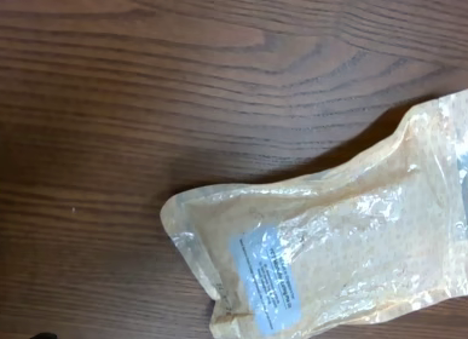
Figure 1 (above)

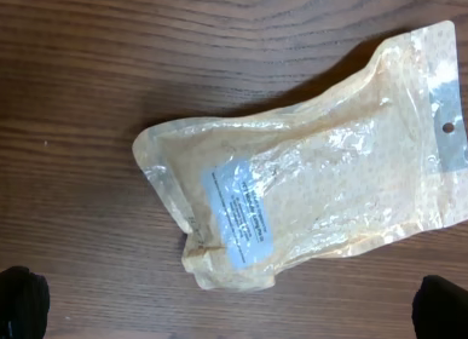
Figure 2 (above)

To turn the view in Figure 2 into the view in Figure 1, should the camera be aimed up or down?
Up

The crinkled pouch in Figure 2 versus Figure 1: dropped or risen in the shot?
Risen

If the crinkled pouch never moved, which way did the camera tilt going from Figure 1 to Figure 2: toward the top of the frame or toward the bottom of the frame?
Toward the bottom of the frame

